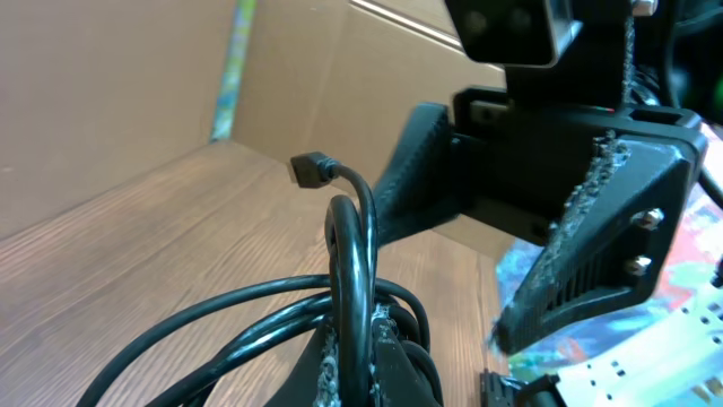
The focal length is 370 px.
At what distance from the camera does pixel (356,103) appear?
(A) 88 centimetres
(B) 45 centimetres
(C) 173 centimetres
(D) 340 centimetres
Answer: (A)
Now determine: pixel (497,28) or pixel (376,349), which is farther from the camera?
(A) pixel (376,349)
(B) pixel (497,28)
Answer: (B)
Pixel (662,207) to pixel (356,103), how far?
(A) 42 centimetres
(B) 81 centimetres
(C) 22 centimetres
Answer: (B)
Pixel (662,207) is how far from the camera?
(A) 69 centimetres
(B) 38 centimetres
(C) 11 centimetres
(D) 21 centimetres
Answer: (C)
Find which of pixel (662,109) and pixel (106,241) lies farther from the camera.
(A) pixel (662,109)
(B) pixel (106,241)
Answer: (B)
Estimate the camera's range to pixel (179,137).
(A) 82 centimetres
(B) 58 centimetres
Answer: (A)
